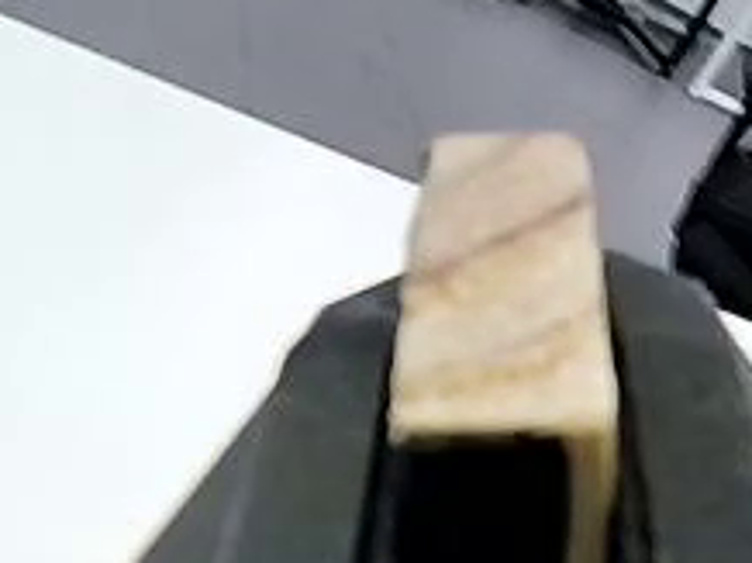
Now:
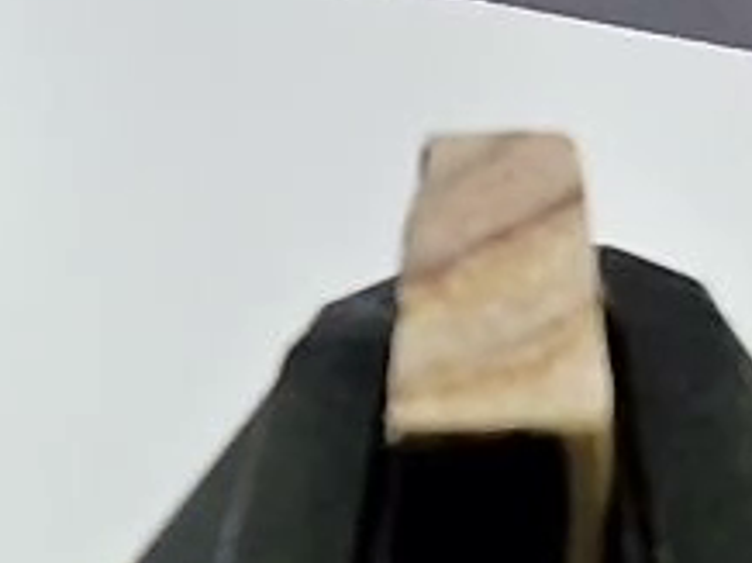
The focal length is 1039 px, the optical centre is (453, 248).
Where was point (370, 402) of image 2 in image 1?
on the gripper
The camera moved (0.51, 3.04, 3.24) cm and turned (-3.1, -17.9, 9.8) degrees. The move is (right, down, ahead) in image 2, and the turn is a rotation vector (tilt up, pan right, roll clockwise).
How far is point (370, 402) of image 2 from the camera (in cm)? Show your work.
Same point in image 1: it moves with the camera, so can't triangulate
Estimated depth ≈ 6.9 cm
